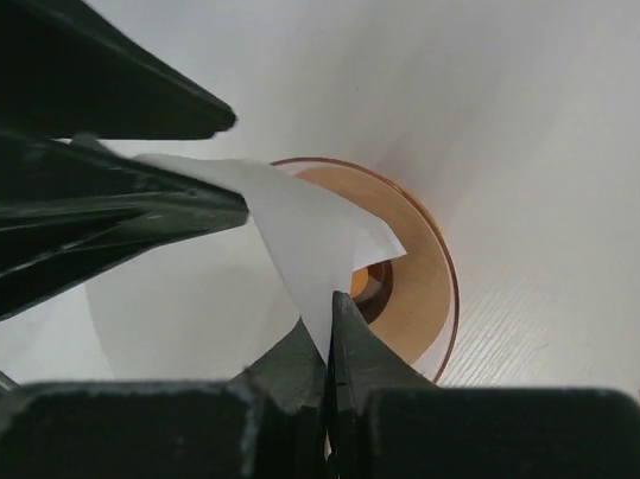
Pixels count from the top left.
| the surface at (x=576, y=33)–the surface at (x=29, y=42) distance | 37 cm |
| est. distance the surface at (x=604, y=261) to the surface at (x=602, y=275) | 1 cm |
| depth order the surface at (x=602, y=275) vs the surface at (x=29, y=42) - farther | the surface at (x=602, y=275) |
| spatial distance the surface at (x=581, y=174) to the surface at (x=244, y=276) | 29 cm |
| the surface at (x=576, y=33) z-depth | 35 cm |
